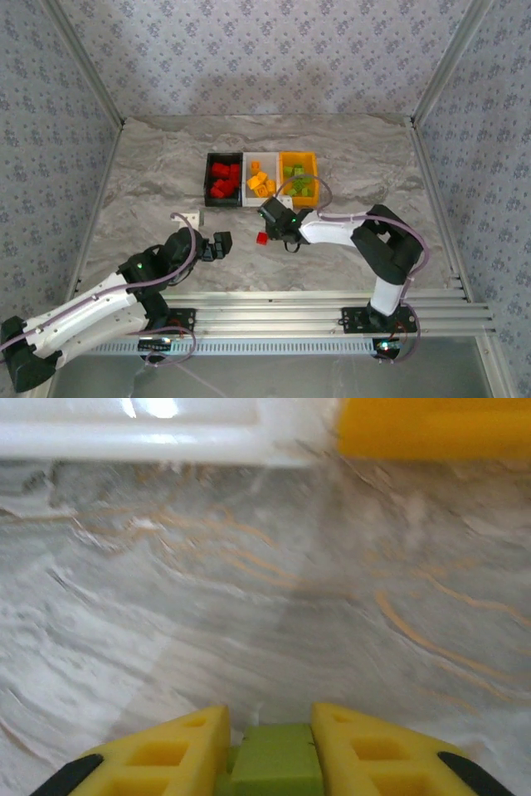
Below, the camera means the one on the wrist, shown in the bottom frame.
Input: Depth estimate for the lime green lego seen at (x=278, y=764), please.
(1) 24.7 centimetres
(2) 13.1 centimetres
(3) 7.0 centimetres
(4) 46.5 centimetres
Output: 3
